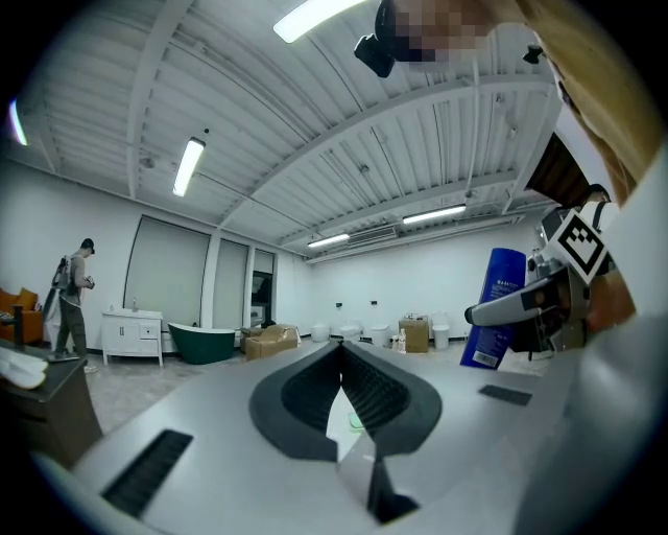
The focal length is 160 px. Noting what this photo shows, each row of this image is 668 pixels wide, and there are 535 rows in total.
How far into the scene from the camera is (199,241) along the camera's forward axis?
9.200 feet

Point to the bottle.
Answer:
(504, 275)

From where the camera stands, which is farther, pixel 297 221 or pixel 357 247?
pixel 357 247

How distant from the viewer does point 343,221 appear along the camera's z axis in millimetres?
3222

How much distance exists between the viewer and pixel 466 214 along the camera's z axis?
2.986m

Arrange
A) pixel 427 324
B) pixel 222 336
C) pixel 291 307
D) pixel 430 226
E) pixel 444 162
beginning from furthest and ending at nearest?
pixel 291 307, pixel 430 226, pixel 427 324, pixel 222 336, pixel 444 162

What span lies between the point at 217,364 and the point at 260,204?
286.7cm

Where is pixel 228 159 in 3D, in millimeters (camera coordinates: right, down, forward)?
(-1483, -1451, 1624)

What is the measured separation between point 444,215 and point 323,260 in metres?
3.690

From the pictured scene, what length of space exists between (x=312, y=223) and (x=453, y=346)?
13.600 feet

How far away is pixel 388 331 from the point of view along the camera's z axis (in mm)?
3614

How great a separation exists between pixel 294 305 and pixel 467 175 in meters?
5.162

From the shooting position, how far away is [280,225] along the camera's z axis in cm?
355.4

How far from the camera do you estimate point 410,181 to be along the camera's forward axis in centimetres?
225.3

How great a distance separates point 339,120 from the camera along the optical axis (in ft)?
4.371

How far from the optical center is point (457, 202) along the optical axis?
8.607 ft

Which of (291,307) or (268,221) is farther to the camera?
(291,307)

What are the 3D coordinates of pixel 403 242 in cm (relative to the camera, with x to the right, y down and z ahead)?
(163.4, -59.1, 373.2)
